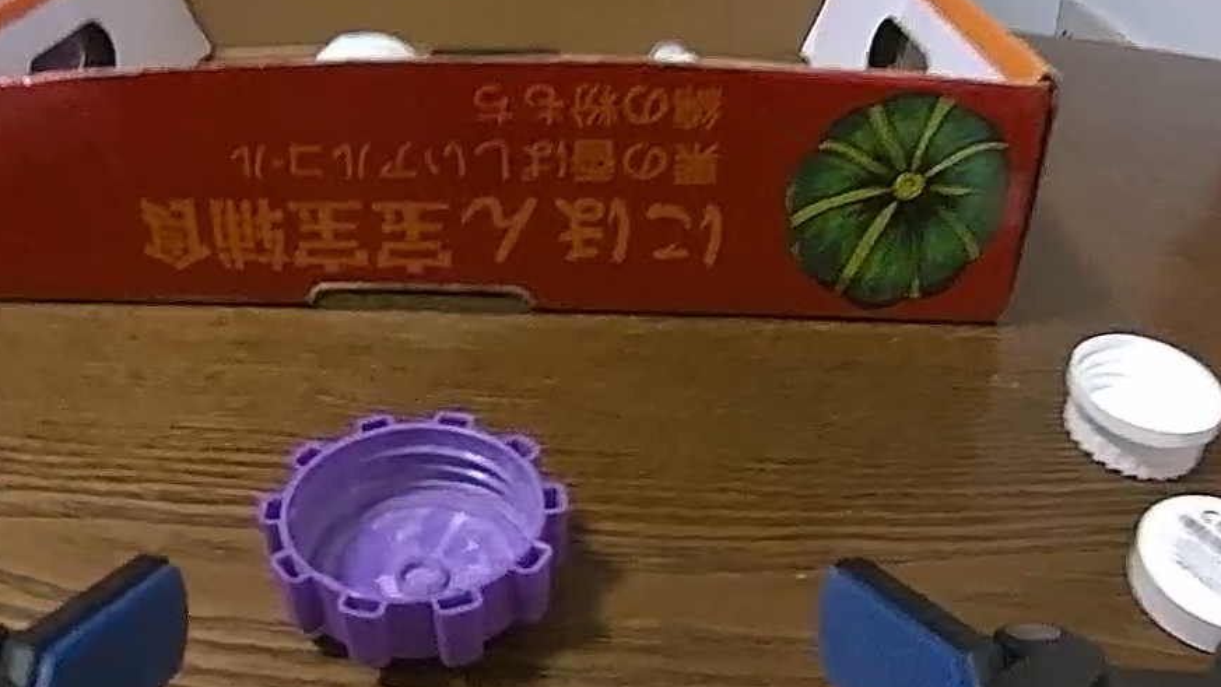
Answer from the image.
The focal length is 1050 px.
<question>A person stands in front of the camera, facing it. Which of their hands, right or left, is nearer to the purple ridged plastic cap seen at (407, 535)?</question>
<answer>right</answer>
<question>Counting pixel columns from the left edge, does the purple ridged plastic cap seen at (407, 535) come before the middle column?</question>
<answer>yes</answer>
